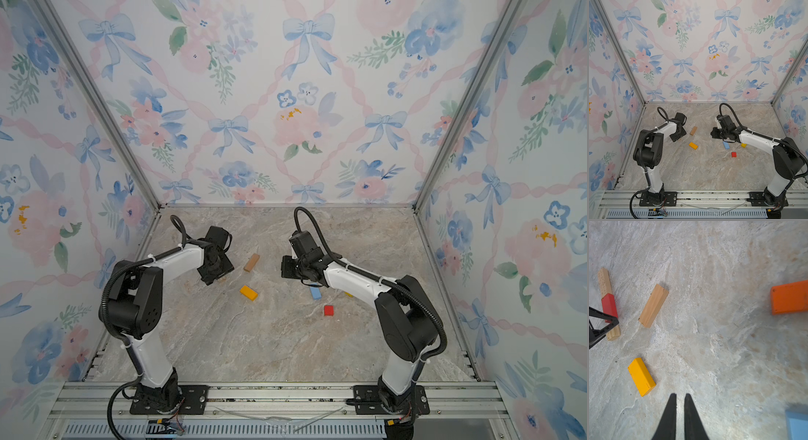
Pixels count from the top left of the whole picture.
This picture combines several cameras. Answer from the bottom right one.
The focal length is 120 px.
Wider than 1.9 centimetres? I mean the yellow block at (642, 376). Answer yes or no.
Yes.

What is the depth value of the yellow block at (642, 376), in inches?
8.8 inches.

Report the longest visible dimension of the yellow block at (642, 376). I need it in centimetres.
About 6.3 centimetres.

